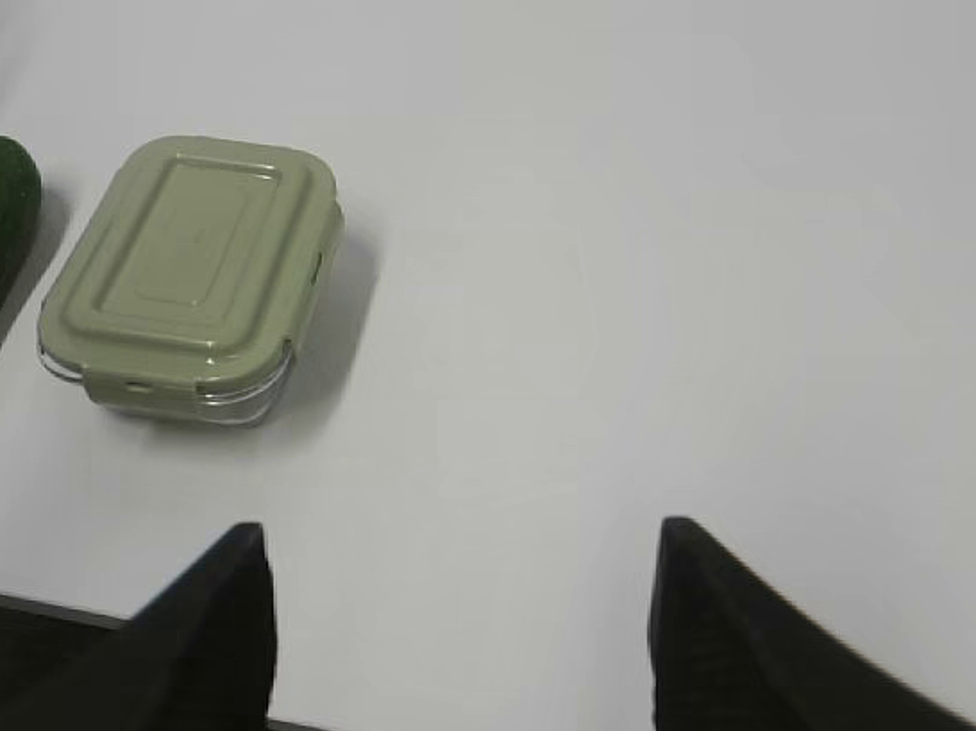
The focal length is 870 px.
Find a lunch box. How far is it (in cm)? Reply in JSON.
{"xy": [192, 272], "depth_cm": 37.1}
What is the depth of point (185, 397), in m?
0.351
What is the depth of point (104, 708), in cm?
7.7
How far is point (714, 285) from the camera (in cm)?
44.3
